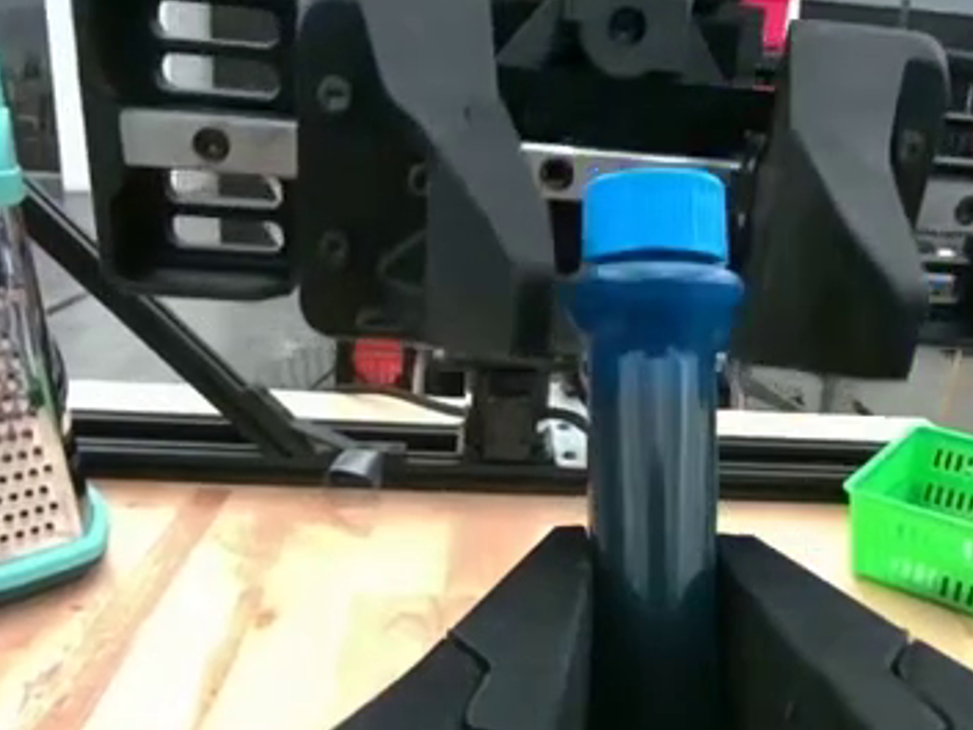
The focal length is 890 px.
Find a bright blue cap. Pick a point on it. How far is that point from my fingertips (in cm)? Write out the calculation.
Where the fingertips would meet: pixel (644, 560), depth ~ 10.9 cm
Bright blue cap: pixel (654, 221), depth ~ 9.9 cm
Ahead = object depth - fingertip depth = 9.9 - 10.9 = -1.0 cm
Right of the fingertips ~ 0.0 cm
Down from the fingertips ~ -3.9 cm
Total distance = sqrt(ahead**2 + right**2 + down**2) = sqrt((-1.0)**2 + 0.0**2 + (-3.9)**2) = 4.0 cm
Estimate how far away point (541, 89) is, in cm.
17.3
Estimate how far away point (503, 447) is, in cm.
60.2
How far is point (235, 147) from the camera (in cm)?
16.4
